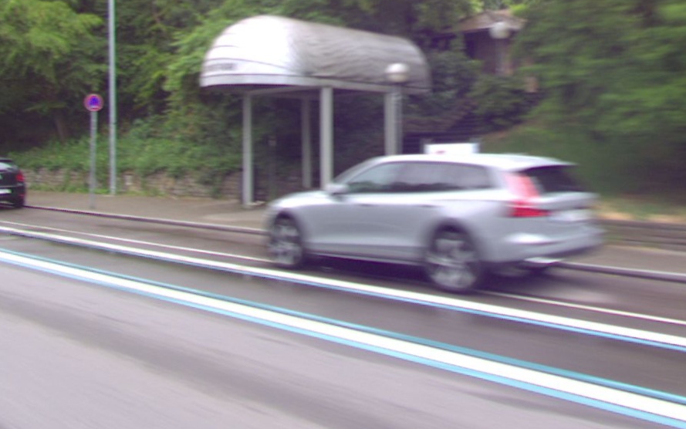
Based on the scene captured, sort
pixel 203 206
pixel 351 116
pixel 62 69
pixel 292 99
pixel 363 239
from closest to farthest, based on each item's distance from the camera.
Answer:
pixel 363 239
pixel 292 99
pixel 203 206
pixel 351 116
pixel 62 69

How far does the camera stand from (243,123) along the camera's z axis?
20976mm

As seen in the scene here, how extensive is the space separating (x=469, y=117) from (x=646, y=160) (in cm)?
1103

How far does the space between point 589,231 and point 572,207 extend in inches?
14.4

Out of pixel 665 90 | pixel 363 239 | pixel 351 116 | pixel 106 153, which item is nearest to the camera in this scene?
pixel 363 239

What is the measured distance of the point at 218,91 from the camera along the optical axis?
1888 centimetres

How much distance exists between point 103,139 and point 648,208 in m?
25.3

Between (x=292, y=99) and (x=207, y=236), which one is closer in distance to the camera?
(x=207, y=236)

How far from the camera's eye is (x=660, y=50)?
1130cm

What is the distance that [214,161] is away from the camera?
23121mm

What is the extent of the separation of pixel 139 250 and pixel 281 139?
28.0 feet

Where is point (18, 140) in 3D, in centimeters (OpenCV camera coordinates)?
(-1523, -349, 3847)

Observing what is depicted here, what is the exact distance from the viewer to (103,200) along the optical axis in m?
27.0

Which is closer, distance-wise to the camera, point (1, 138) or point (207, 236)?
point (207, 236)

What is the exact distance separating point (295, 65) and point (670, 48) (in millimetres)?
8640

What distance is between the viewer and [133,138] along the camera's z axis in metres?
29.9

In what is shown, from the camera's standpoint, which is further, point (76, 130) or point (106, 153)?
point (76, 130)

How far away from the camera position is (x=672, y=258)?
10.1 m

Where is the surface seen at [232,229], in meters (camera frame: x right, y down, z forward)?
(-2.16, 0.27, 15.94)

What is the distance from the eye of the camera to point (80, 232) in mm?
17215

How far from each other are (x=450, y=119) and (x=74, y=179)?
14010 millimetres

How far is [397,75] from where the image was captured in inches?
721

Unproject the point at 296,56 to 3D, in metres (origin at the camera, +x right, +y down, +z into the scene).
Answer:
(-0.99, -3.36, 16.83)
